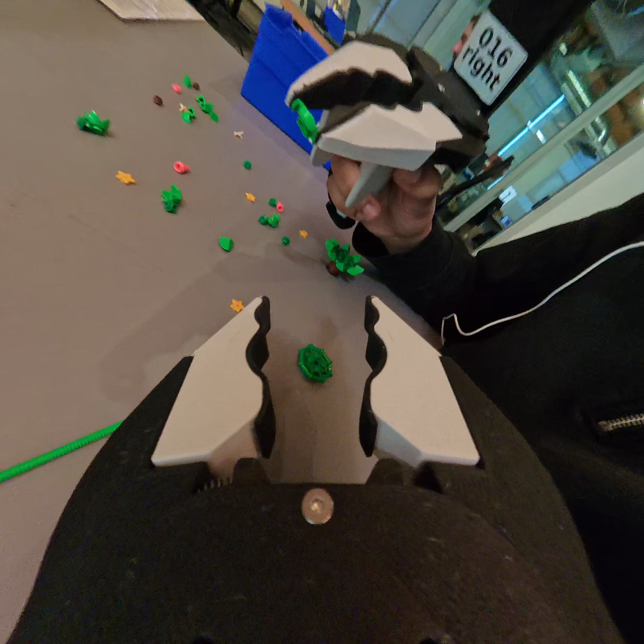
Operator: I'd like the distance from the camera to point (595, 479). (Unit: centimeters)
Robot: 16.9 cm.
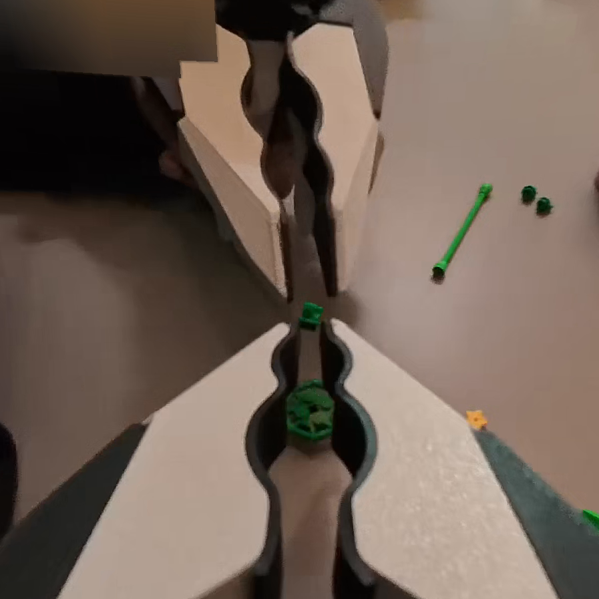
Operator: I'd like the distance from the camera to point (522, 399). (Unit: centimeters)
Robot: 22.4 cm.
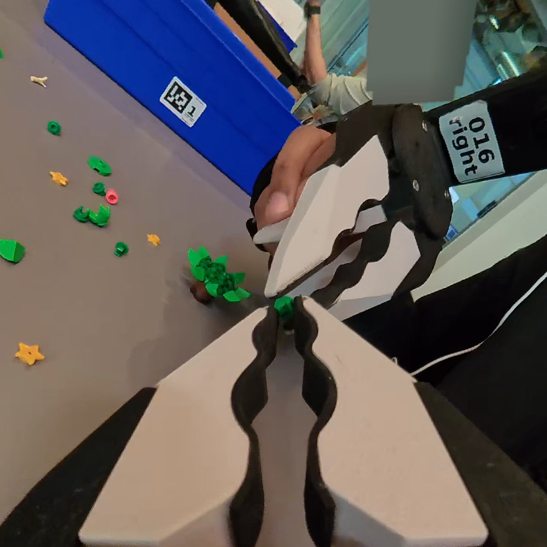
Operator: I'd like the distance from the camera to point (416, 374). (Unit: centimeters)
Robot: 37.2 cm.
